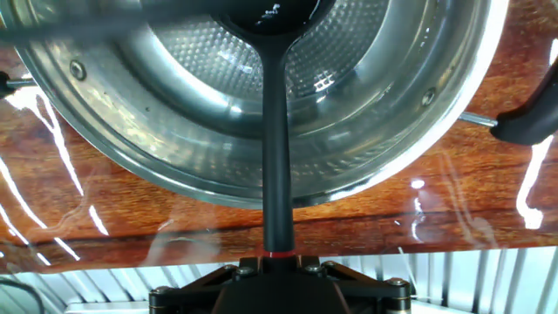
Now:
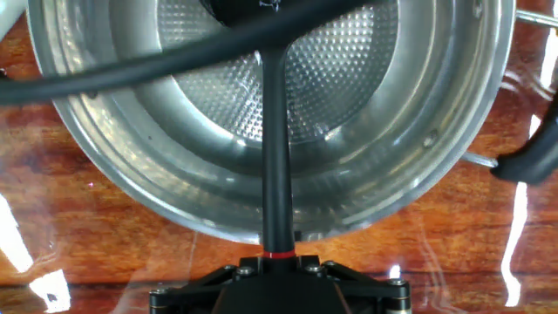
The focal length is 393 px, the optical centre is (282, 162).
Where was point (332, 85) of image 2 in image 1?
[327, 38]
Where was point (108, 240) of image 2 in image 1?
[128, 199]
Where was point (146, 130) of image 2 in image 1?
[142, 104]
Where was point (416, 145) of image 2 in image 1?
[414, 103]
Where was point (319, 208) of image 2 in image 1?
[320, 171]
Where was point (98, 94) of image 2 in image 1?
[87, 76]
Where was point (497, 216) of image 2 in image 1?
[507, 157]
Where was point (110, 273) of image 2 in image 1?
[136, 227]
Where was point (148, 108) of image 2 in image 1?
[141, 80]
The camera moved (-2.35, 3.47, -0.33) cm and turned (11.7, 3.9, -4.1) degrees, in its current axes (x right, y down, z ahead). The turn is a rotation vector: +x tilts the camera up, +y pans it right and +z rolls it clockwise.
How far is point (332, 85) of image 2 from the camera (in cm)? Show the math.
In image 1: (327, 38)
Lens distortion: small
Corrected for the turn = (327, 38) rotated by (-11.7, -3.9, 4.1) degrees = (304, 125)
Disparity in y = 125 - 85 = 40 px
Pixels from centre = 125 - 162 = -37 px
Depth = (focal length · move down - pixels from centre · move ahead) / disparity = (393 · 3.47 - (-37) · (-0.33)) / 40 = (1363.71 - 12.21) / 40 = 1351.5 / 40 = 33.8 cm
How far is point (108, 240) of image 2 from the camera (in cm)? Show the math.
In image 1: (128, 199)
Lens distortion: small
Corrected for the turn = (128, 199) rotated by (-11.7, -3.9, 4.1) degrees = (84, 272)
Disparity in y = 272 - 240 = 32 px
Pixels from centre = 272 - 162 = 110 px
Depth = (focal length · move down - pixels from centre · move ahead) / disparity = (393 · 3.47 - 110 · (-0.33)) / 32 = (1363.71 - (-36.3)) / 32 = 1400.01 / 32 = 43.8 cm
